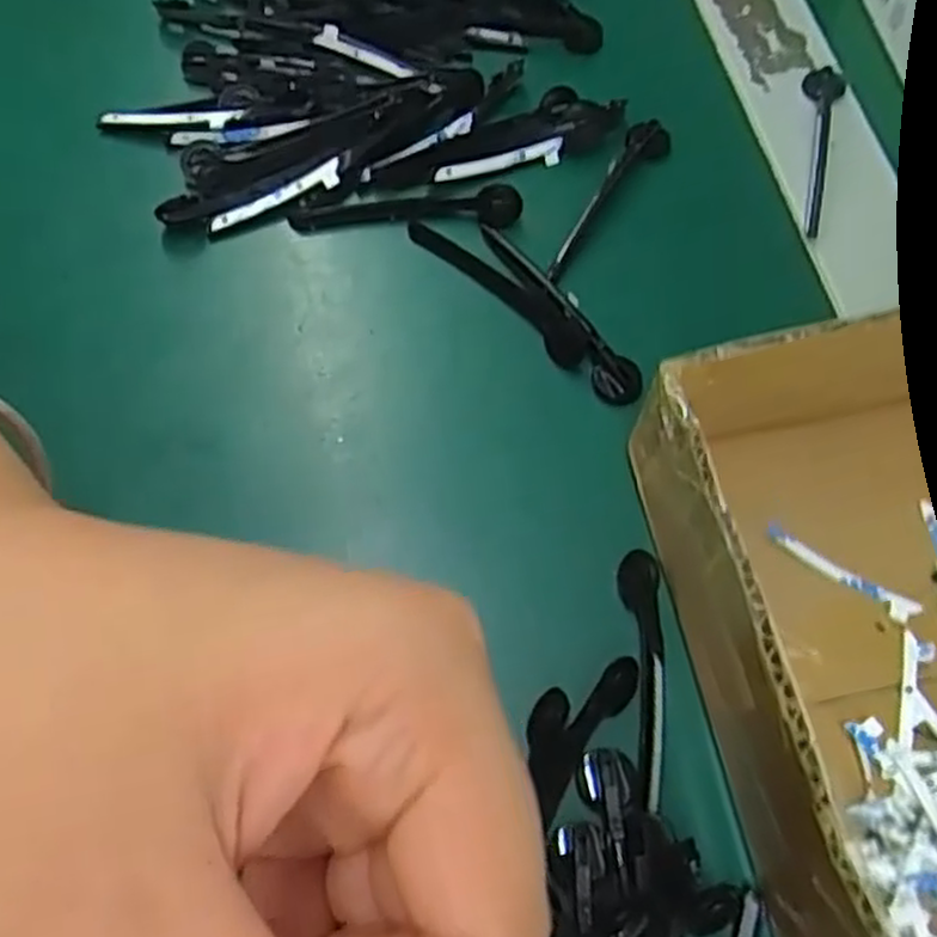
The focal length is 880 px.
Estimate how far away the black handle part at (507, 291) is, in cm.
27.2
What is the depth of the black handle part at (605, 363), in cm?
26.7
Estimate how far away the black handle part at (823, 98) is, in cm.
29.8
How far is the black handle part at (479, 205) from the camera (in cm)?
28.6
